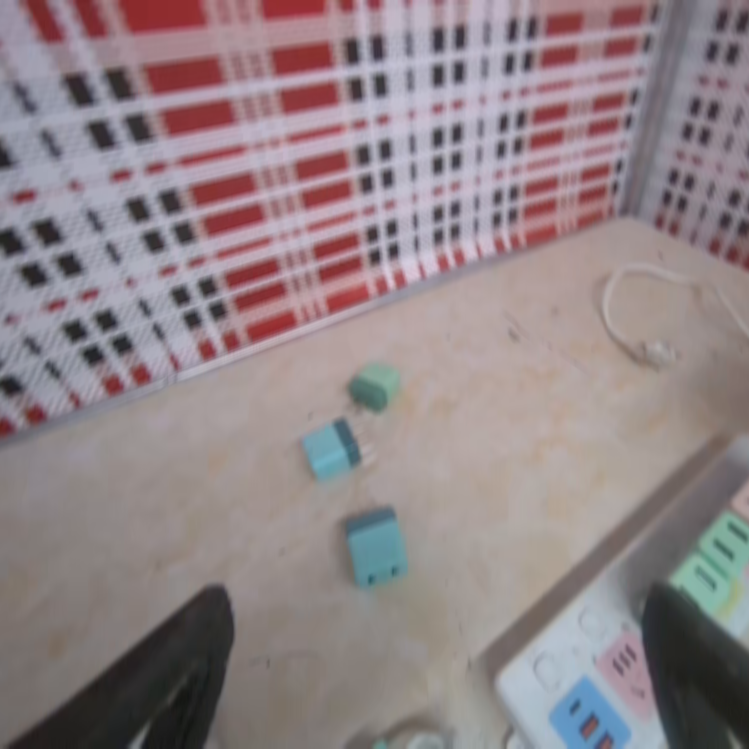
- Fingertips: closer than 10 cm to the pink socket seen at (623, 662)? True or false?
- false
